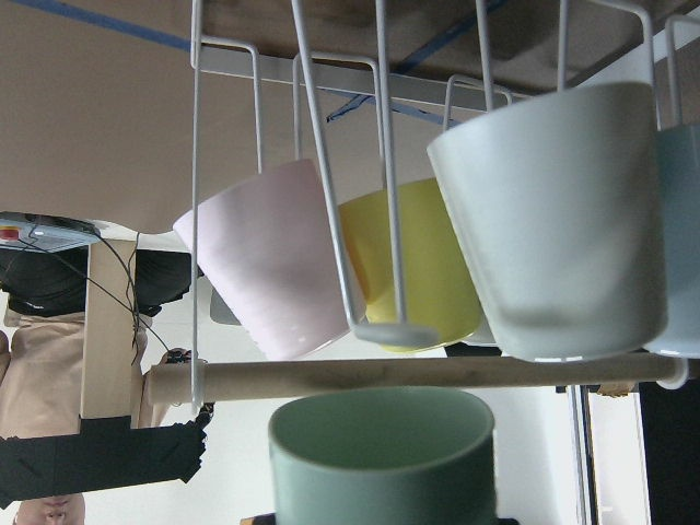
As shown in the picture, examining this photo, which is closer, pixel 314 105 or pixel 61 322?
pixel 314 105

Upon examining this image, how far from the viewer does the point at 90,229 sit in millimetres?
1027

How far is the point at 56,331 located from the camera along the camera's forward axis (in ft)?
4.880

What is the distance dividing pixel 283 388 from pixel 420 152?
28.4 centimetres

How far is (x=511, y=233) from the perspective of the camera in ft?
0.526

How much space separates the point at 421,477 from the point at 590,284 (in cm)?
8.0

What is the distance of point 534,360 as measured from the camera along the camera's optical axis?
17.2cm

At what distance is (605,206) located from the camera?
0.151 m

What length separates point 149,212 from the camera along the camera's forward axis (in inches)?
22.43

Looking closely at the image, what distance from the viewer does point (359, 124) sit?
0.364m

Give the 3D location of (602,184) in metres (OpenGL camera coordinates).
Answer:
(0.074, 0.024, -0.150)

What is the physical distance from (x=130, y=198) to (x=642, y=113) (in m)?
0.484

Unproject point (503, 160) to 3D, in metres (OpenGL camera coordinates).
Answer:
(0.047, 0.032, -0.155)

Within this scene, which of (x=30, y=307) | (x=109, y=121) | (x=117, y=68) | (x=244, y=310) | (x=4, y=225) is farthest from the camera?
(x=30, y=307)

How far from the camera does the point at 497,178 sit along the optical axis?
0.158m

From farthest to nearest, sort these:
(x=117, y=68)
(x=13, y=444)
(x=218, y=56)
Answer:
1. (x=13, y=444)
2. (x=117, y=68)
3. (x=218, y=56)

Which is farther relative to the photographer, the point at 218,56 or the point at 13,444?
the point at 13,444

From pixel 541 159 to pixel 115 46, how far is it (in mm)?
227

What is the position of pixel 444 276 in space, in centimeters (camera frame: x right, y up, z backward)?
(4.6, -0.5, -24.8)

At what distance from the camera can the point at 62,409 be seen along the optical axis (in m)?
1.455

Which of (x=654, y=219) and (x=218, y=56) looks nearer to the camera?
(x=654, y=219)

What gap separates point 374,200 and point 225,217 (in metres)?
0.073
